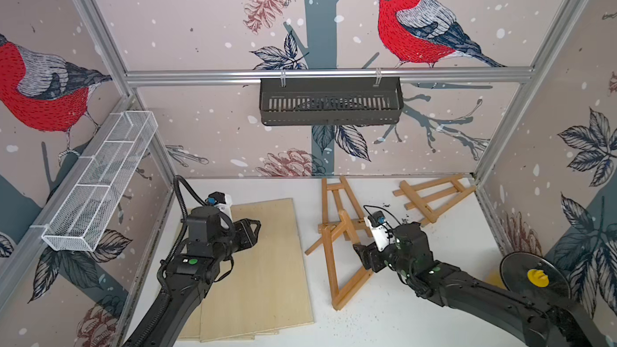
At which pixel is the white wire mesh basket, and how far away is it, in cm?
(80, 219), 72.0 cm
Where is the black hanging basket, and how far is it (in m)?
(300, 102), 1.077 m
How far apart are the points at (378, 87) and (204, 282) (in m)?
0.72
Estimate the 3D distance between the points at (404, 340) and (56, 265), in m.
0.85
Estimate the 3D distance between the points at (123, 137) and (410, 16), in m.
0.85
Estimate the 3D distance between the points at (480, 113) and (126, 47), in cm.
109.8
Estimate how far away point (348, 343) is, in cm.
84.8
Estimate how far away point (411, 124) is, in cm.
110.7
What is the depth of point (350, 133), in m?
1.14
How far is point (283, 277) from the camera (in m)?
0.95
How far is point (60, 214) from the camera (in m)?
0.68
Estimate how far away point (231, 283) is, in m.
0.95
